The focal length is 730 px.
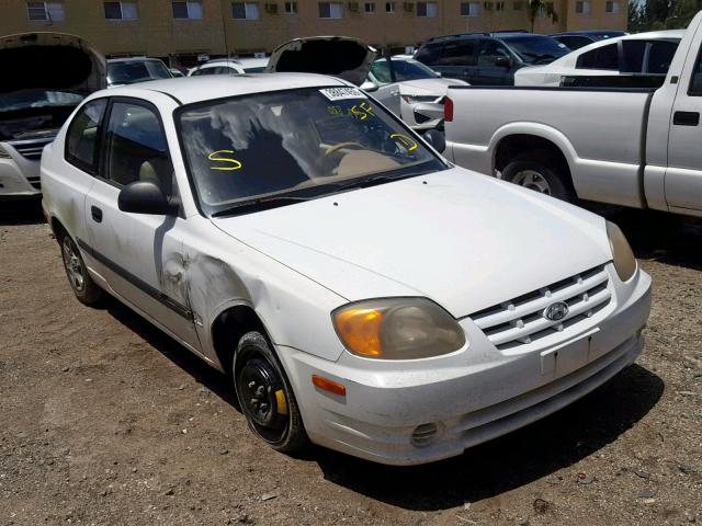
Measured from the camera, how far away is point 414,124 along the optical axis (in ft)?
34.5

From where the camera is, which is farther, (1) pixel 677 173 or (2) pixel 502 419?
(1) pixel 677 173

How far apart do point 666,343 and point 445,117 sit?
11.1 feet

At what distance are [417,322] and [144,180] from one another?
203 cm

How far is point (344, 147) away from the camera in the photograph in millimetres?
4090

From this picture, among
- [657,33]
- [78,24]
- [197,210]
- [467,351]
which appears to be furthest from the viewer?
[78,24]

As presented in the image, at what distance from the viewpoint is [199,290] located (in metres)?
3.49

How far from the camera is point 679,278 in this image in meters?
5.19

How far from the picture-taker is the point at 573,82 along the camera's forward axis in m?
7.41

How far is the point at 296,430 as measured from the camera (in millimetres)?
3125

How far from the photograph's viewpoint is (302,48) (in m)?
8.39

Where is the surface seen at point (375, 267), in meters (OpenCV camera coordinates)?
(0.10, 0.02, 2.97)

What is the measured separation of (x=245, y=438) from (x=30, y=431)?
3.83 ft

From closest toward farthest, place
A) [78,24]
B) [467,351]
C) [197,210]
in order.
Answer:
[467,351]
[197,210]
[78,24]

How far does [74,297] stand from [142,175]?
6.91 ft

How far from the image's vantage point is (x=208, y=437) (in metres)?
3.57

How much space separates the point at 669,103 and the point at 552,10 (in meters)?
52.0

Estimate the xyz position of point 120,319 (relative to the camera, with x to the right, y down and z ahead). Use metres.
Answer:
(-1.67, 0.41, 5.26)

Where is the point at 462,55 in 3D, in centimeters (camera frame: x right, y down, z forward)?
(216, -403, 1414)

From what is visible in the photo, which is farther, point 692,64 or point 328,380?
point 692,64

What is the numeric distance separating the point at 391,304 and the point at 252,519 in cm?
104

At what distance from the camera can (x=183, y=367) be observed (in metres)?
4.39

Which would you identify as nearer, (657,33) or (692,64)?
(692,64)
